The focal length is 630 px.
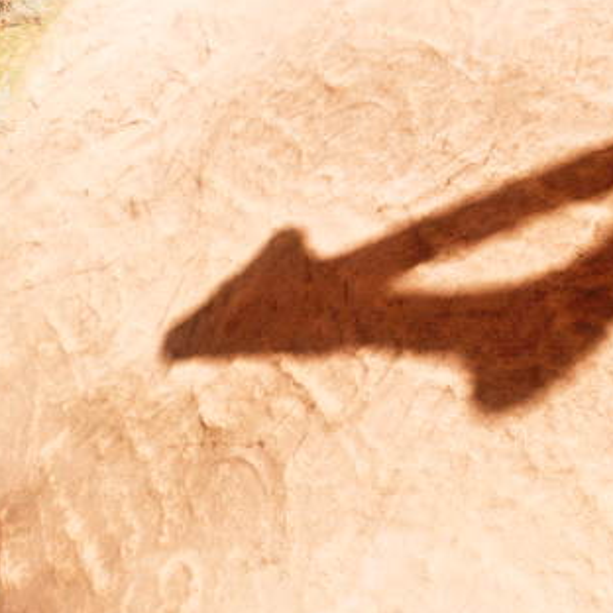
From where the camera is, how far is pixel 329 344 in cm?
210

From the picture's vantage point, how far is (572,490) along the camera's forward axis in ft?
4.86

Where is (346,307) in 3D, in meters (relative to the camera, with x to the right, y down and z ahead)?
(0.15, 0.00, 2.11)

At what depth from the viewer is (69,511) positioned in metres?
2.53

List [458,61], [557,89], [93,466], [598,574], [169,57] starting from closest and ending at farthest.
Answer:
[598,574], [557,89], [458,61], [93,466], [169,57]

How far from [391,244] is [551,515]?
3.26 ft

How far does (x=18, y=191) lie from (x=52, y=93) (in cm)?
68

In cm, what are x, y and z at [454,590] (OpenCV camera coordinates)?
(38, 71, 159)

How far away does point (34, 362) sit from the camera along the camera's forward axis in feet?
10.0

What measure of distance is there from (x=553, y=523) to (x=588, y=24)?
1597 mm

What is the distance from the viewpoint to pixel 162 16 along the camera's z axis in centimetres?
371

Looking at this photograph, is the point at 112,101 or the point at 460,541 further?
the point at 112,101

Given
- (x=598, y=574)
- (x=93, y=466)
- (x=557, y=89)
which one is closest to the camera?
(x=598, y=574)

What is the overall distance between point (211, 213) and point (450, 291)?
4.01ft

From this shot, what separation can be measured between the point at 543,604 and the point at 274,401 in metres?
1.02

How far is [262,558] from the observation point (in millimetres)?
1971

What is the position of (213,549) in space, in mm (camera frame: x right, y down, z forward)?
(-263, 739, 2084)

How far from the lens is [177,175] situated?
298 cm

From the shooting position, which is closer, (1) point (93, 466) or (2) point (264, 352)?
(2) point (264, 352)

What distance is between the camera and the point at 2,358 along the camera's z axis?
125 inches

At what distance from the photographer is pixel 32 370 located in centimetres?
304

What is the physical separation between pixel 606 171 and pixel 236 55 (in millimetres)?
2019

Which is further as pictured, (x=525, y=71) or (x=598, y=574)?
(x=525, y=71)
